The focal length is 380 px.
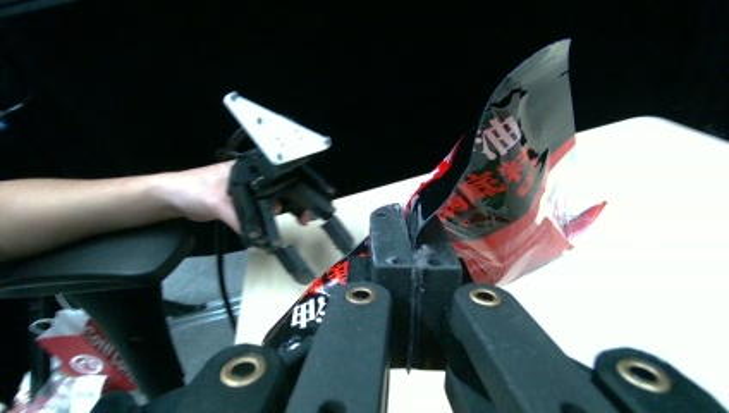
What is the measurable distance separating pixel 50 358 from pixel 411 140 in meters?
1.257

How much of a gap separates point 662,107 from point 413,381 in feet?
4.233

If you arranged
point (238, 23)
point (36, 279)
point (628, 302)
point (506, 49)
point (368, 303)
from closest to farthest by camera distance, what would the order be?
point (368, 303), point (628, 302), point (36, 279), point (238, 23), point (506, 49)

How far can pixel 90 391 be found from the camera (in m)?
1.087

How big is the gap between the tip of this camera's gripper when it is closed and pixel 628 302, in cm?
28.5

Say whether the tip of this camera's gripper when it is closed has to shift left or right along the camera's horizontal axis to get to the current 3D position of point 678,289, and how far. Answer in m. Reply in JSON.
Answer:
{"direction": "right", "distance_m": 0.243}

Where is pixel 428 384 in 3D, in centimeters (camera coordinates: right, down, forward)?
(4.8, 13.2, 27.7)

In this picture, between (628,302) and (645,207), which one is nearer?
(628,302)

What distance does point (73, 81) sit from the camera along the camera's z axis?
93.0cm

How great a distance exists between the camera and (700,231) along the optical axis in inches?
13.54

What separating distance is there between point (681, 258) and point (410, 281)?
0.363 metres

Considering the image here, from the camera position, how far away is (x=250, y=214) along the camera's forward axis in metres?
0.339

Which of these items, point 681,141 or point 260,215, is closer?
point 260,215

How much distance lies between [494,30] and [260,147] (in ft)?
2.712

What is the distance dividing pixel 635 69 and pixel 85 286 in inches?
52.29

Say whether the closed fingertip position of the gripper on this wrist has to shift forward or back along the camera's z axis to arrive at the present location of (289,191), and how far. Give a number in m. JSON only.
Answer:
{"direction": "forward", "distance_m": 0.263}

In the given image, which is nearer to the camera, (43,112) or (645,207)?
(645,207)

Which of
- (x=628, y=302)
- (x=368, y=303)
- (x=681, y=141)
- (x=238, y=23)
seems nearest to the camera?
(x=368, y=303)

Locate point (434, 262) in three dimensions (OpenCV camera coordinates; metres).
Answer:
(0.015, 0.012, 0.080)

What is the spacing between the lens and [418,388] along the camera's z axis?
0.276 m

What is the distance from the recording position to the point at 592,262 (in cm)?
33.9

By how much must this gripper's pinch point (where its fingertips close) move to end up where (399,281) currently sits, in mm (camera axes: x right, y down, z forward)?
(-1, 9, -34)

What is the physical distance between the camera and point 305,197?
0.381m

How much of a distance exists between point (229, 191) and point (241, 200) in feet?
0.069

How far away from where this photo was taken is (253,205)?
0.345 metres

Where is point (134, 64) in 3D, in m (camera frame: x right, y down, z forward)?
(-0.561, -0.348, 0.909)

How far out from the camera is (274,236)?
340mm
